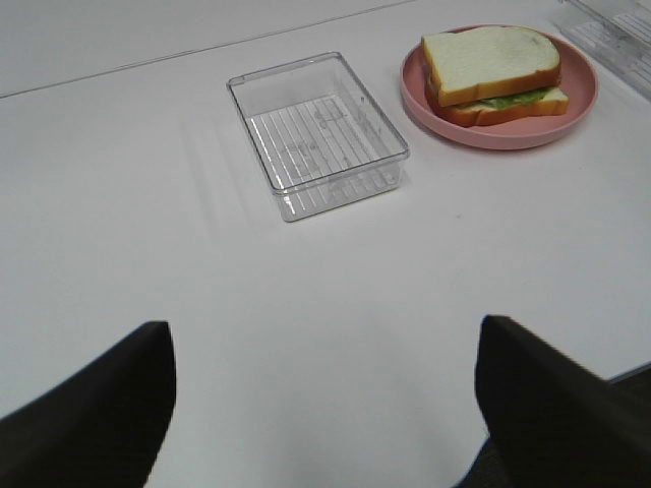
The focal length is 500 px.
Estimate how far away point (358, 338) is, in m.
0.391
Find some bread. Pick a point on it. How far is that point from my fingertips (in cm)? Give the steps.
Where the fingertips would meet: at (323, 353), depth ≈ 12.1 cm
Bread: at (478, 63), depth ≈ 53.8 cm
Ahead = object depth - fingertip depth = 53.8 - 12.1 = 41.7 cm
Right of the fingertips ≈ 16.5 cm
Down from the fingertips ≈ -20.0 cm
Total distance = √(ahead² + right² + down²) = √(41.7² + 16.5² + (-20.0)²) = 49.1 cm
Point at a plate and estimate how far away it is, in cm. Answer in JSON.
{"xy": [525, 132], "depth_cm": 52.8}
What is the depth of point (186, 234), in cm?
47.4
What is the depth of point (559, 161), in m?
0.508
